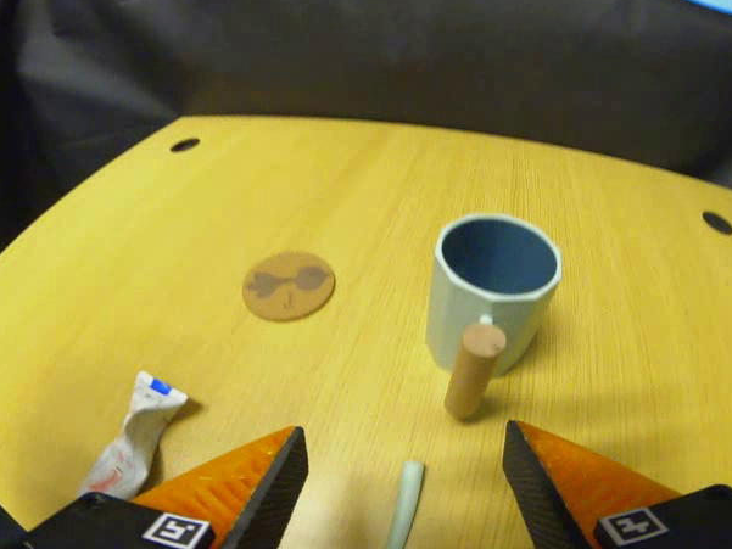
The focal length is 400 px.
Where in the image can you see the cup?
[492, 287]

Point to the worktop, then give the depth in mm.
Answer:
(663, 367), 269 mm

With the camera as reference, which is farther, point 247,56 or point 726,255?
point 247,56

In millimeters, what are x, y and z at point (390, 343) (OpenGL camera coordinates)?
(20, -65, -319)

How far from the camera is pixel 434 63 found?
515mm

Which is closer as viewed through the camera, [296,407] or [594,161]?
[296,407]

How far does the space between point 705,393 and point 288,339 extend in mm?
388

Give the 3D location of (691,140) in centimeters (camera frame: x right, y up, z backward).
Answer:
(53.5, 25.6, -44.4)

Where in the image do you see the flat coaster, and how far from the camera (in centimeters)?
[288,285], 36.8 centimeters

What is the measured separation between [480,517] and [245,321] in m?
0.266

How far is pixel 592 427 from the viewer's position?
9.54 inches

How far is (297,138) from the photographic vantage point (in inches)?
24.30

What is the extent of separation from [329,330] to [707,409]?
0.357m

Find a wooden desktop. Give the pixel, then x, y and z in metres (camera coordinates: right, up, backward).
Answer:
(383,184), at (0.021, 0.133, -0.496)

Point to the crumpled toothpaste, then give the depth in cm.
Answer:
(133,433), 23.0 cm

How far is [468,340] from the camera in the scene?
0.199 metres

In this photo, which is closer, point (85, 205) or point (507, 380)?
point (507, 380)

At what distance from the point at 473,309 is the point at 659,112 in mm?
545

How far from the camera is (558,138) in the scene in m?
0.551

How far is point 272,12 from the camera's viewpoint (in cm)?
48.7

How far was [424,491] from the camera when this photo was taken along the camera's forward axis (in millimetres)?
226

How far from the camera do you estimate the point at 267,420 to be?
0.895 feet
